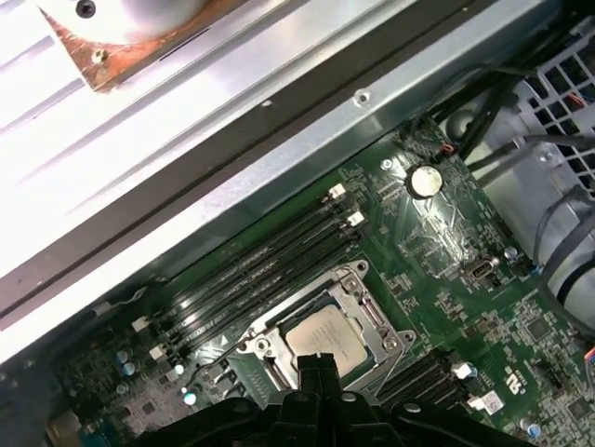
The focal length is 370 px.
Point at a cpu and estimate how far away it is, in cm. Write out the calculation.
Position in the image: (324, 342)
Edges: (307, 317), (347, 373)
Span in pixels = sqrt((347 - 307)**2 + (373 - 317)**2) = 69 px
Real span ~ 4.4 cm
Depth = focal length * real span / span in pixels = 370 * 4.4 / 69 = 23.6 cm
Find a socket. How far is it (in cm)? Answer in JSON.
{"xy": [358, 308], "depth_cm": 23.5}
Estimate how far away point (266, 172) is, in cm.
9.5
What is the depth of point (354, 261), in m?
0.242
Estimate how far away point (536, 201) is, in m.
0.258
